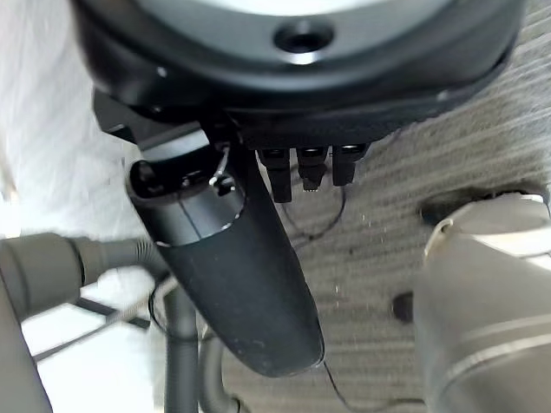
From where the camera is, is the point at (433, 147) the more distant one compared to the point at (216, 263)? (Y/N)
Y
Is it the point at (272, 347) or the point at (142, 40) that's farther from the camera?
The point at (272, 347)
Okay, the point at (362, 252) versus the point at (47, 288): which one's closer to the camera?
The point at (47, 288)
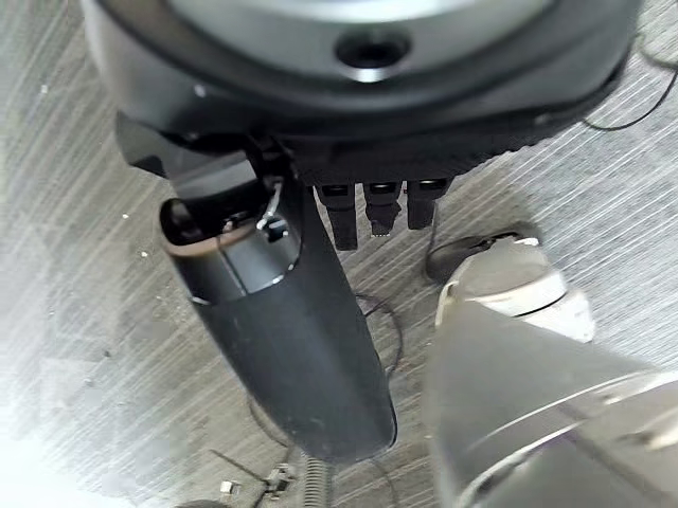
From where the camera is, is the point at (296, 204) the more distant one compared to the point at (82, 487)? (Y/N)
N
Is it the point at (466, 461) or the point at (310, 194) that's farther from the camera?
The point at (466, 461)
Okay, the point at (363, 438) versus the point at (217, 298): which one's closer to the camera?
The point at (217, 298)
